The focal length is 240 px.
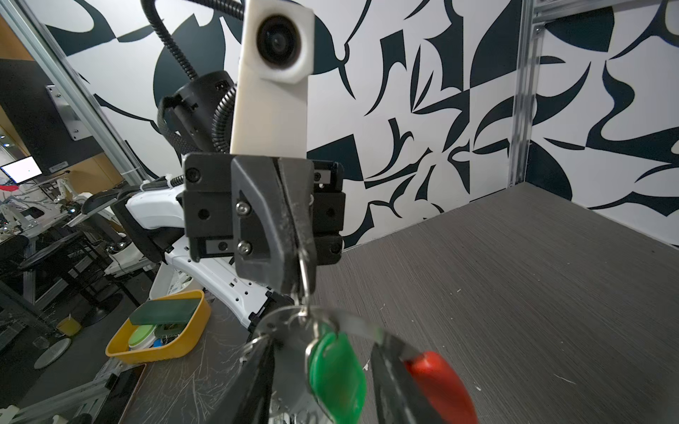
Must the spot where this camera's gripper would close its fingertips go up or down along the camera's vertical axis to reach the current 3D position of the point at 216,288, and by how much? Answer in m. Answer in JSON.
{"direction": "down", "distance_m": 0.075}

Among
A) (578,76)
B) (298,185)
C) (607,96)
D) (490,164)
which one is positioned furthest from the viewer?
(490,164)

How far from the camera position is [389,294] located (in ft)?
1.817

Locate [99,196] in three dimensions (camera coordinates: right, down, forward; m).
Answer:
(-0.605, -0.047, 0.642)

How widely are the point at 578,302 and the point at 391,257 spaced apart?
1.151ft

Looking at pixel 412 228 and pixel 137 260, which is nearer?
pixel 412 228

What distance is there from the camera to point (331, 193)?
0.162 metres

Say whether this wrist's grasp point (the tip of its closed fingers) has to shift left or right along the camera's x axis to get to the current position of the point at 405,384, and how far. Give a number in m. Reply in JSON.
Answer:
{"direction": "right", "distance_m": 0.024}

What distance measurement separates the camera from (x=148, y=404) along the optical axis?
1.696ft

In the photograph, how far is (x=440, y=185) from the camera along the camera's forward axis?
75.3 cm

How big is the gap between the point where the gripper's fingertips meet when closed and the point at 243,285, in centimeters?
38.0

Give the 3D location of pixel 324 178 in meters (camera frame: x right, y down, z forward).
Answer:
(0.000, -0.023, 0.165)

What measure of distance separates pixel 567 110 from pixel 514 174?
0.211 m

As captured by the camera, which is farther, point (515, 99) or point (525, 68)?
point (515, 99)

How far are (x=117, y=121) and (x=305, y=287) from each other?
0.699 meters

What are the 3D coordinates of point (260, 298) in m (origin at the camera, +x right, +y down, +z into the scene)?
(-0.115, 0.144, 0.435)

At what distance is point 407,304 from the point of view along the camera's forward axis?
518 millimetres

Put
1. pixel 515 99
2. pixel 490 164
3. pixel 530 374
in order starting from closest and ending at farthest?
1. pixel 530 374
2. pixel 515 99
3. pixel 490 164

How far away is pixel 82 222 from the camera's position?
650 millimetres

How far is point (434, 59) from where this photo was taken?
588 mm

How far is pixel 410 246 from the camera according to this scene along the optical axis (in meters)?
0.653

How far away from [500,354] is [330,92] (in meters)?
0.603

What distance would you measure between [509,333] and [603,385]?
10.8cm

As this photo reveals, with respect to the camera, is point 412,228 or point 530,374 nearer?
point 530,374

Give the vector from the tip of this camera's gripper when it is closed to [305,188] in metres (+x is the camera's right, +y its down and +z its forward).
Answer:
(-0.008, -0.062, 0.019)

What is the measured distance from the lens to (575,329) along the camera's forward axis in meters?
0.389

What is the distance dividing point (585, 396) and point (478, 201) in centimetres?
47.9
